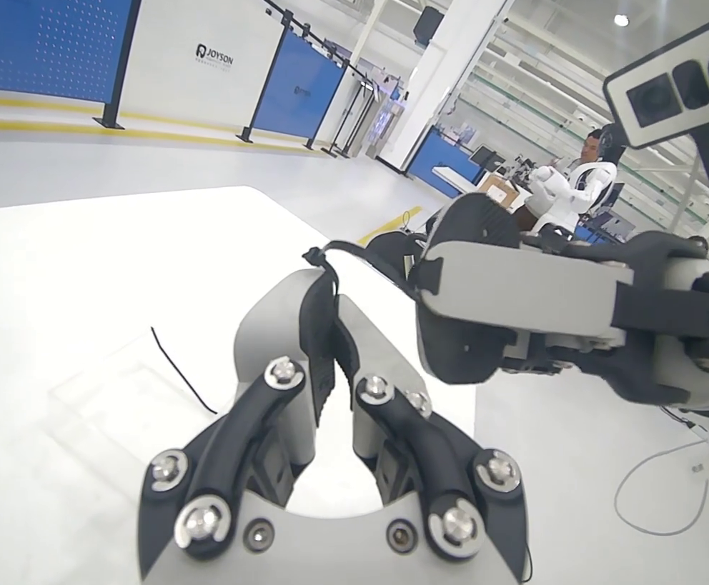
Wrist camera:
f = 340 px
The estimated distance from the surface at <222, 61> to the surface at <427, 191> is 3.5 m.
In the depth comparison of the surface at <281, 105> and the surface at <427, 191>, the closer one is the surface at <281, 105>.
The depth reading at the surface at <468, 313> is 0.1 m.
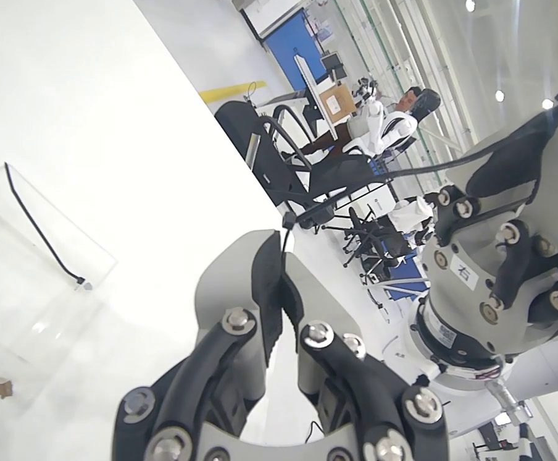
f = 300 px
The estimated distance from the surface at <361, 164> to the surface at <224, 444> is 1.5 m.
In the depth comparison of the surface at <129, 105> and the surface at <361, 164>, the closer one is the surface at <129, 105>.
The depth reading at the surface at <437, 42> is 4.8 m.
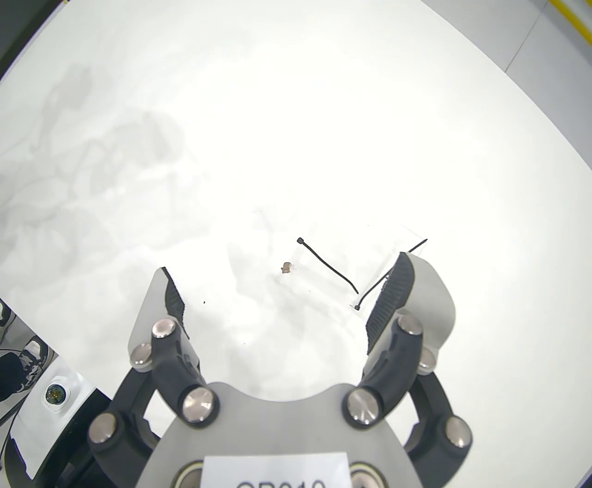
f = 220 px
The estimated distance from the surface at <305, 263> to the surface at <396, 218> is 0.1 m.
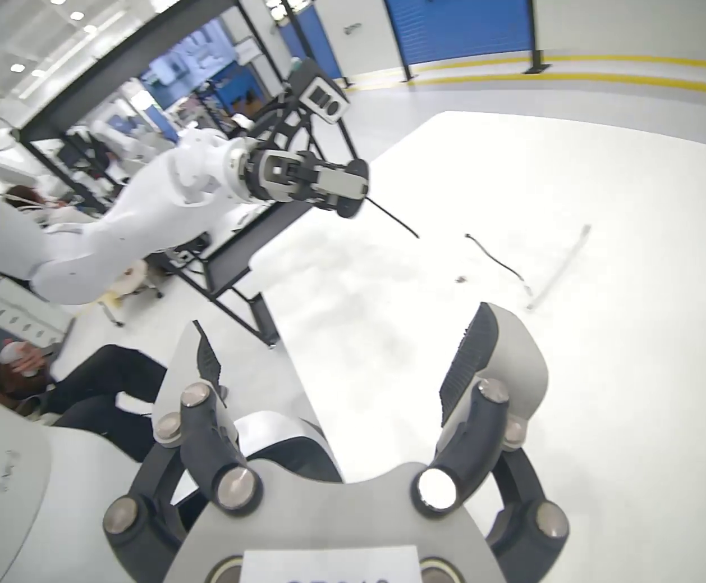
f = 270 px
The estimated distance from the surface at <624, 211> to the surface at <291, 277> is 0.5 m.
